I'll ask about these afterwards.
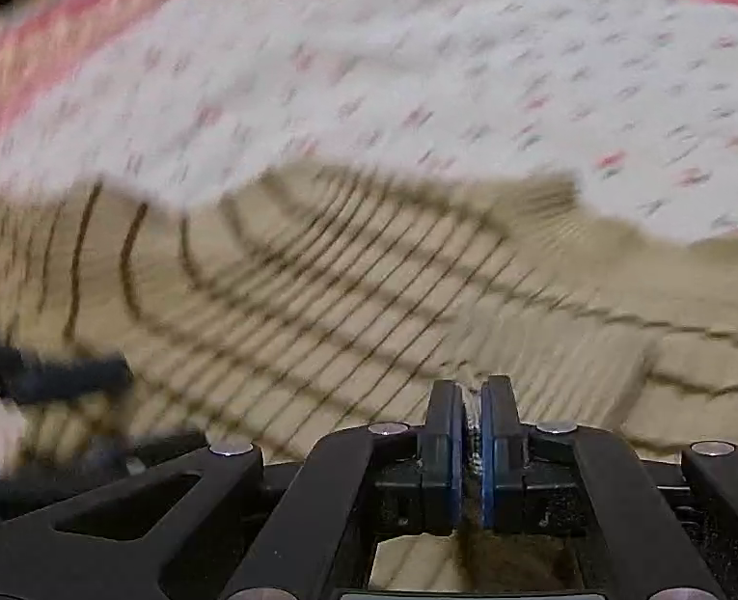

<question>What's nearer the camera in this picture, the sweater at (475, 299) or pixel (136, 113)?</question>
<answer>The sweater at (475, 299).</answer>
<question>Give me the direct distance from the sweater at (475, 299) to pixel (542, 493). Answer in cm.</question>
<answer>20.1 cm.</answer>
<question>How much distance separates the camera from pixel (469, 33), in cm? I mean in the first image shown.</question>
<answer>46.4 cm.</answer>
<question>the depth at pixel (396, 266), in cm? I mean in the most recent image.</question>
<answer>31.0 cm.</answer>
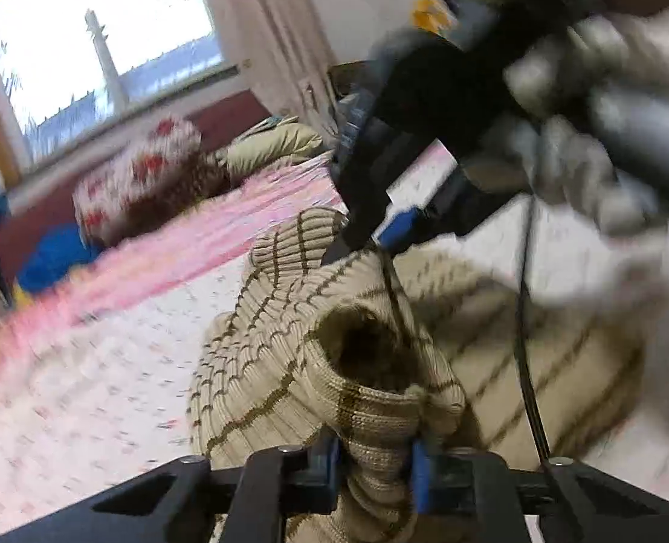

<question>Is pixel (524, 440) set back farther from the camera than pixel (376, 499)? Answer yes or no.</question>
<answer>Yes.</answer>
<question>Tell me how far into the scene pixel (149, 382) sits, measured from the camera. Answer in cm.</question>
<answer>40.4 cm.</answer>
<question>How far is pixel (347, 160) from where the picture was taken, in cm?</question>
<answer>20.6 cm.</answer>
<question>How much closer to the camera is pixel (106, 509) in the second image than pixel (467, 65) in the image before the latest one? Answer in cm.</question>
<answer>36.6 cm.</answer>
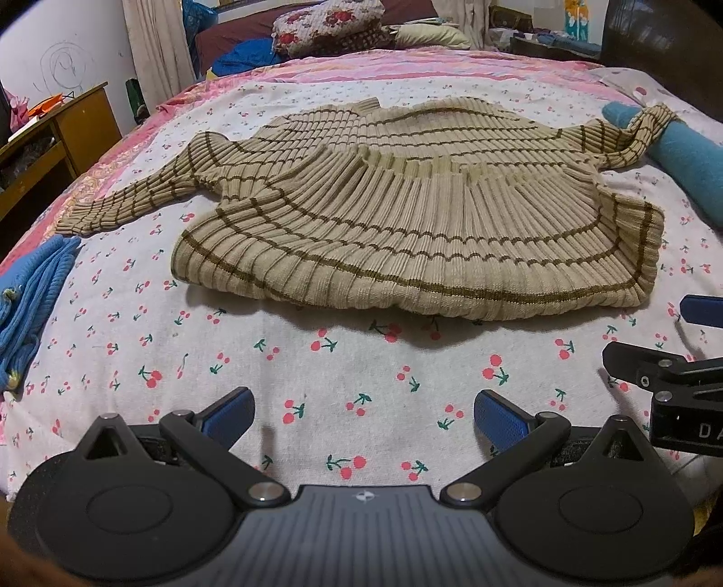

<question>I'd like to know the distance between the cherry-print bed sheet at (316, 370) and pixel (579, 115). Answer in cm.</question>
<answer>60.7 cm.</answer>
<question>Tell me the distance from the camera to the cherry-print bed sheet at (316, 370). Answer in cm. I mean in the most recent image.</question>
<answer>17.9 cm.</answer>
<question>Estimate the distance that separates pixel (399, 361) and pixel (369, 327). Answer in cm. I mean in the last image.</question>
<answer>2.6 cm.</answer>
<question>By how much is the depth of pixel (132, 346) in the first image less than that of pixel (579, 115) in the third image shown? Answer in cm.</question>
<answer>13.2 cm.</answer>
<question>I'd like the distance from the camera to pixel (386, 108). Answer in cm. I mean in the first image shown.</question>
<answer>41.4 cm.</answer>
